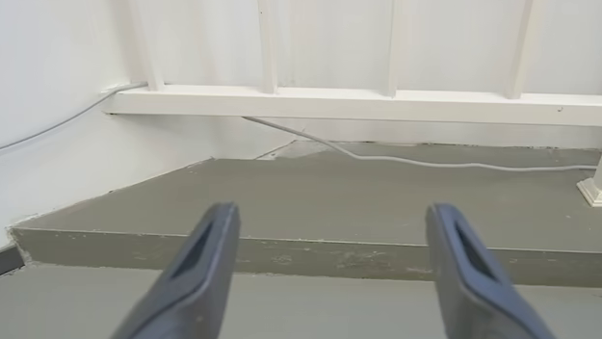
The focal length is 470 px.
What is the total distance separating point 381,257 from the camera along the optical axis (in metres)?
0.736

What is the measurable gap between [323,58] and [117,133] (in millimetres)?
430

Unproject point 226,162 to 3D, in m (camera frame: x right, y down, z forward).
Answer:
(-0.149, -0.015, 0.955)

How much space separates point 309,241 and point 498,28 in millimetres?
571

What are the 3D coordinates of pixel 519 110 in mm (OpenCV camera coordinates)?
(342, -93, 728)

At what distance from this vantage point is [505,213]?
78.6 cm

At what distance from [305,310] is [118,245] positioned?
1.075 ft

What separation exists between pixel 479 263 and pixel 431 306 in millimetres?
670

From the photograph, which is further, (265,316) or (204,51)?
(204,51)

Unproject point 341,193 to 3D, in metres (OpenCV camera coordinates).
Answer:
(0.074, 0.042, 0.849)

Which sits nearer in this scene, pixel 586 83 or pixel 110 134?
pixel 110 134

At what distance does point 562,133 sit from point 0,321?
3.574 feet

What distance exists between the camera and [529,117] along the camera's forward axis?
0.732 m

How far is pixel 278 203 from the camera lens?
2.715ft

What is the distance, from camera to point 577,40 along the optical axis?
36.18 inches

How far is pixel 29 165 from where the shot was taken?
2.483 ft

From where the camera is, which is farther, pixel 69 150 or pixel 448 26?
pixel 448 26

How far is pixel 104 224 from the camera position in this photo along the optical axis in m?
0.785

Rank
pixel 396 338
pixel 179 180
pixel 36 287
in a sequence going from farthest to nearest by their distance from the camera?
1. pixel 179 180
2. pixel 36 287
3. pixel 396 338

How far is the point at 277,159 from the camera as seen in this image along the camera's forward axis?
3.140 feet

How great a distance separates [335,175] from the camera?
0.901 meters

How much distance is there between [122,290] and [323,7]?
2.084ft

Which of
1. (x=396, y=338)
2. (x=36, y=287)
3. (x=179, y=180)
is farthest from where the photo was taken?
(x=179, y=180)
